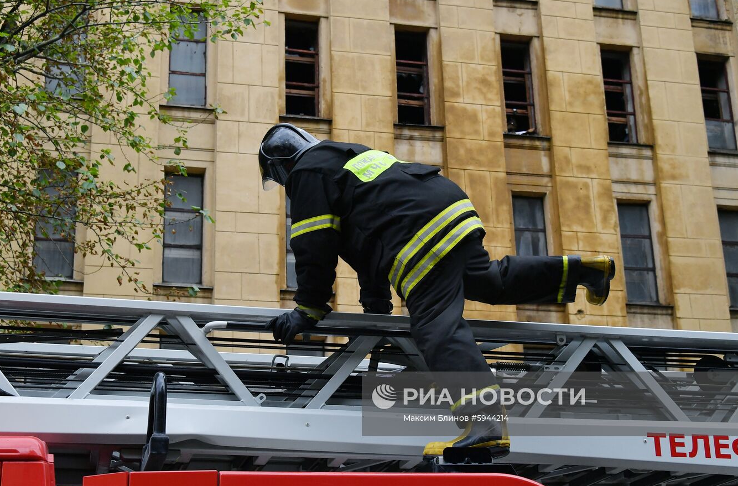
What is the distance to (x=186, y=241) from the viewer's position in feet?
55.6

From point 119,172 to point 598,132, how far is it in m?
9.36

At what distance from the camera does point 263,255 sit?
649 inches

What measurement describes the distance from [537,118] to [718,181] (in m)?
4.05

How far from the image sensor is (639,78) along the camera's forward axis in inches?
778

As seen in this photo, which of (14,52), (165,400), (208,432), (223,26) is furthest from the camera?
(223,26)

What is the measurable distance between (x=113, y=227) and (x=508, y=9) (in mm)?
9428

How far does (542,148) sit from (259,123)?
5.65m

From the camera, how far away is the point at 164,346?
226 inches

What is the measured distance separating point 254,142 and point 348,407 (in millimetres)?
13634

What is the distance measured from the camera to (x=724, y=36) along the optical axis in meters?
20.6

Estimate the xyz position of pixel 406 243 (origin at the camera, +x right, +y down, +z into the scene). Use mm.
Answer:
(159, 2, 4033)

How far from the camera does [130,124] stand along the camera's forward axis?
11.6 meters

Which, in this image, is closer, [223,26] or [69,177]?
[69,177]

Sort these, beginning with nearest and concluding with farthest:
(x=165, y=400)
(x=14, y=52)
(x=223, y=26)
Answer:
(x=165, y=400) < (x=14, y=52) < (x=223, y=26)

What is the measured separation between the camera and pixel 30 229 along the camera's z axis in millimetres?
11531

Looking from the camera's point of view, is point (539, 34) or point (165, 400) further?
point (539, 34)

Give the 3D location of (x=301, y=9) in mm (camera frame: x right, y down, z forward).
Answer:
(-1311, -4528, 18238)

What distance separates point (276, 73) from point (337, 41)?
1347 mm

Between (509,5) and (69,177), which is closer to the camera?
(69,177)

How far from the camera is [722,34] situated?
67.6 feet

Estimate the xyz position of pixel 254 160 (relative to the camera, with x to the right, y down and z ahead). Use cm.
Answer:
(-207, -149, 1704)

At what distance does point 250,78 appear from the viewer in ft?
57.5
